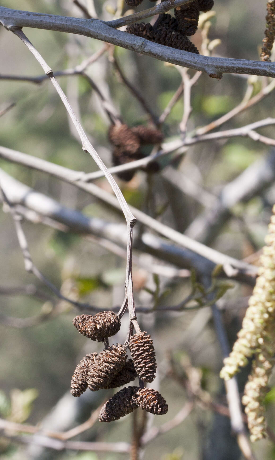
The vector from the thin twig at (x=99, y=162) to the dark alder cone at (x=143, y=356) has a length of 0.071 meters.
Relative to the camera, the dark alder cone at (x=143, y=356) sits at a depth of 0.198 meters.
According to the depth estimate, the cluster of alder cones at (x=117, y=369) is 0.203 meters from the camera.
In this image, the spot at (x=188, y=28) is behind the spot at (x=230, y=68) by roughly 0.037 meters.
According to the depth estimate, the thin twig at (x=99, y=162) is 0.192 meters from the camera.
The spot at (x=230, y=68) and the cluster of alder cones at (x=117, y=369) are 0.121 meters apart.
